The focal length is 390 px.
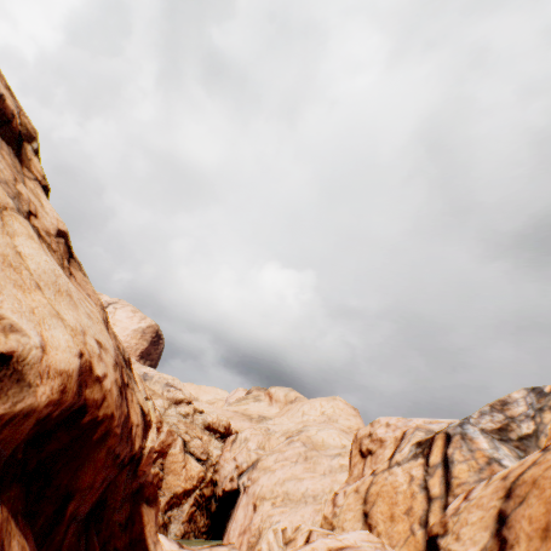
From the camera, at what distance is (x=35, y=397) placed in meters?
4.72

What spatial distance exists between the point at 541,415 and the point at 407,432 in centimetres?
730

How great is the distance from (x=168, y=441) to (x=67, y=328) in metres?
29.7

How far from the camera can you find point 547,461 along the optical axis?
945 centimetres

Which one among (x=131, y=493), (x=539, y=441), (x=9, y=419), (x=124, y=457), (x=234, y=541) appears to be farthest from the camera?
(x=234, y=541)

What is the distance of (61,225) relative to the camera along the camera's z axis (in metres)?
9.45

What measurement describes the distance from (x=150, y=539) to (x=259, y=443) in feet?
65.1

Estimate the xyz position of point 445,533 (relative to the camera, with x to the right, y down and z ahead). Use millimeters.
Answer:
(4758, 7305, 11135)

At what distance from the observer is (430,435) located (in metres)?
20.6

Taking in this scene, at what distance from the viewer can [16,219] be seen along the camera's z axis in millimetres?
6631

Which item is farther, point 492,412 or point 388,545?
point 492,412

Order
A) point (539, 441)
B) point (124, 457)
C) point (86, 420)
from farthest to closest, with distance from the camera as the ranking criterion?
point (539, 441), point (124, 457), point (86, 420)

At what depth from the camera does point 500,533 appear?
9.16 metres

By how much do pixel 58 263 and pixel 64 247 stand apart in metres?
1.23

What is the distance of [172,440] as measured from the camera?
106 feet

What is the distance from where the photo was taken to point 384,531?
1860cm

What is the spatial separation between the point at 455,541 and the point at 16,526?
416 inches

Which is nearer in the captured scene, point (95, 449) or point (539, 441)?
point (95, 449)

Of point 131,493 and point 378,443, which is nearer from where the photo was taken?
point 131,493

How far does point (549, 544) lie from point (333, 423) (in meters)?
31.5

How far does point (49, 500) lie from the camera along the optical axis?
6013mm

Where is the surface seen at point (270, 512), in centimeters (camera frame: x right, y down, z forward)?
(-36, 1457, 2366)

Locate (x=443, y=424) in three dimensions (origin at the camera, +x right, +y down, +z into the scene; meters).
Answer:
(9.66, 8.64, 22.80)
